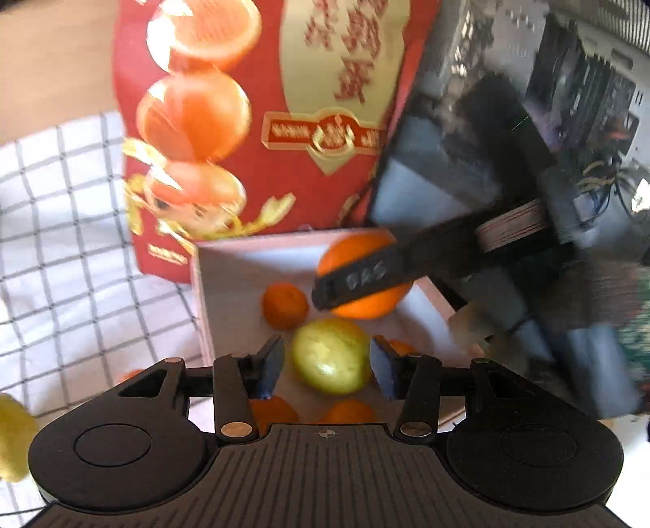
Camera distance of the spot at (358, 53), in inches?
around 7.7 inches
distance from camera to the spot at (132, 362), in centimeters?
around 20.9 centimeters
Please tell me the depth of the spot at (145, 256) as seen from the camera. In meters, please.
around 0.262 meters
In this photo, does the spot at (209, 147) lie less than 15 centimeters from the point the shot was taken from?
no
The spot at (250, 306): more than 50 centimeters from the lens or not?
no
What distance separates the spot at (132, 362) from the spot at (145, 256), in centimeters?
around 10.6 centimeters
